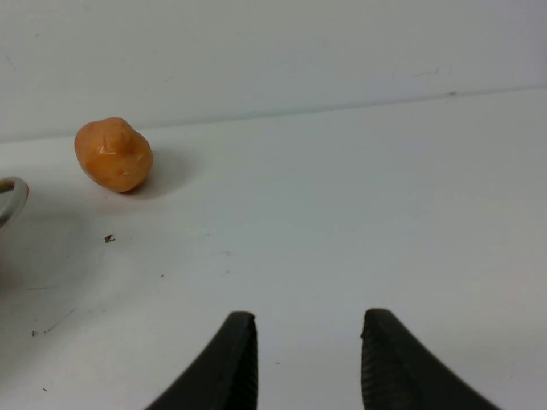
The potato at column 113, row 151: how wide?
A) 0.8 in
B) 1.4 in
C) 2.4 in
=> C
